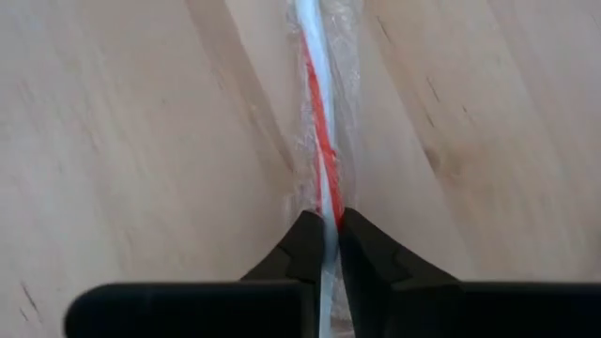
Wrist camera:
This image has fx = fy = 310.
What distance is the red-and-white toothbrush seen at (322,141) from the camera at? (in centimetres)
10.8
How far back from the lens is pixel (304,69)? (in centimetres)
11.3
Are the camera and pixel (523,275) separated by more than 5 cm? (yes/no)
Yes
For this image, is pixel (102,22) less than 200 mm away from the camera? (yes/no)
Yes
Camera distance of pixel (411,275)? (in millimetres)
60
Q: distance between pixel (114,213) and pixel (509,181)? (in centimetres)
14.7
